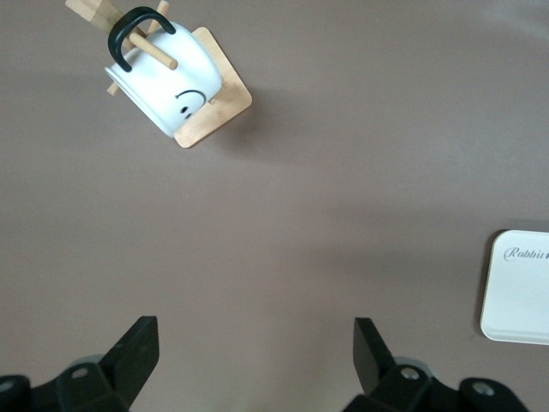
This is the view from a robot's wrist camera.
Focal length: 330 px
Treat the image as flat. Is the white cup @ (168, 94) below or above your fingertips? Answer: above
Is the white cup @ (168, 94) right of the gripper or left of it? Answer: left
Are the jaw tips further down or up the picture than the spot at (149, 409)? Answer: up
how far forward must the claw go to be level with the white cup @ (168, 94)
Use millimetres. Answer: roughly 186 millimetres
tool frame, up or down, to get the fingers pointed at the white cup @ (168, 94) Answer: up
